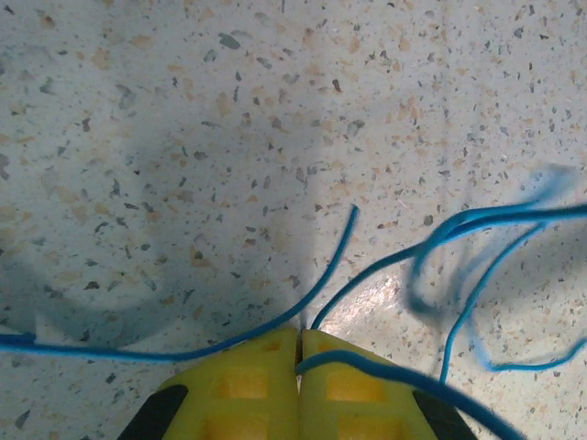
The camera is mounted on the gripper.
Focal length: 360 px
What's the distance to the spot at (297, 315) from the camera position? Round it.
About 9 centimetres
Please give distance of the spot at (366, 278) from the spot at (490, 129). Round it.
About 6 centimetres
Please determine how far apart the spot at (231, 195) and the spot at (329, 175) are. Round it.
About 3 centimetres
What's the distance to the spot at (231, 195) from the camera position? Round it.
About 9 centimetres
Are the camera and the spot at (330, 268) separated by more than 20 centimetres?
No
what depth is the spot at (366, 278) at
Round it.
About 10 centimetres
